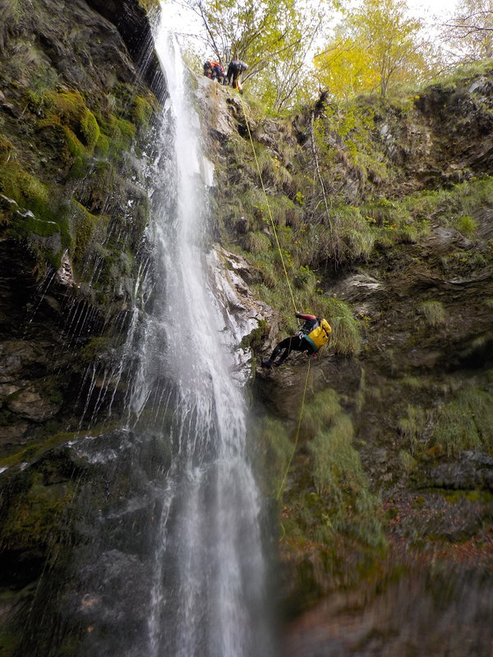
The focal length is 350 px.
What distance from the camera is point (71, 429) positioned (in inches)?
187

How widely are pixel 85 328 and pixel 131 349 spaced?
2.32 feet

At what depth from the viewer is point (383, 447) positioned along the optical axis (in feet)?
19.7

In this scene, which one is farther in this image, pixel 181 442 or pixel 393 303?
pixel 393 303

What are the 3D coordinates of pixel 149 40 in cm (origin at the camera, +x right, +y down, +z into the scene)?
(-210, -621, 756)

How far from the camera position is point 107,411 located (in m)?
4.96

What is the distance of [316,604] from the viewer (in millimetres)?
4309

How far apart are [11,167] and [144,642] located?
586 cm

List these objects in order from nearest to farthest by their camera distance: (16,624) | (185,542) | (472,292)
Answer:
(16,624) → (185,542) → (472,292)

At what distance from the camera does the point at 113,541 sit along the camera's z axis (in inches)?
168

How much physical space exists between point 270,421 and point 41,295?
4248 mm

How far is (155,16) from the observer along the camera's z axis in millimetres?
8297

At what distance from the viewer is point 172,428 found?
5.25 metres

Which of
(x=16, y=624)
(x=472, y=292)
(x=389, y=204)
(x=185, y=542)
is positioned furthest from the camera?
(x=389, y=204)

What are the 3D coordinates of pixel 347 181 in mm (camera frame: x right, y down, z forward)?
(2895, -4208, 10008)

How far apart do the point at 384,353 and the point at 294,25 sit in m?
12.9

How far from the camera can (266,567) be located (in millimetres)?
4820

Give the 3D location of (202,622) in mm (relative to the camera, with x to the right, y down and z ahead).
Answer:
(-530, 3543, 4230)

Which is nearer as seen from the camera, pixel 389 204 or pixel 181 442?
pixel 181 442

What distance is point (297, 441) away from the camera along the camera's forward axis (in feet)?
20.5

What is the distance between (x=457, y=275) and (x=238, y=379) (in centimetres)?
509

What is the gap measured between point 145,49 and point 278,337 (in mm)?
6827
